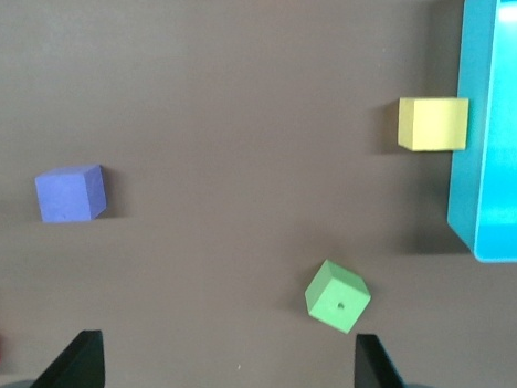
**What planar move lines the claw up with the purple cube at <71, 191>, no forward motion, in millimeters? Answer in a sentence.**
The lateral and vertical move bringing the gripper in line with the purple cube at <71, 191> is 219 millimetres to the left and 12 millimetres up.

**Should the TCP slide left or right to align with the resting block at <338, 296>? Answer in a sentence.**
To bring the tool in line with the resting block at <338, 296>, nudge it right.

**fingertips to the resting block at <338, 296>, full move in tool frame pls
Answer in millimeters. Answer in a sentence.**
In the end effector's own frame, reaching the resting block at <338, 296> takes a move of 115 millimetres to the right, 127 millimetres down and 377 millimetres forward.

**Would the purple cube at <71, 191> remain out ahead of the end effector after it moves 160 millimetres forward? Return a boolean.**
true

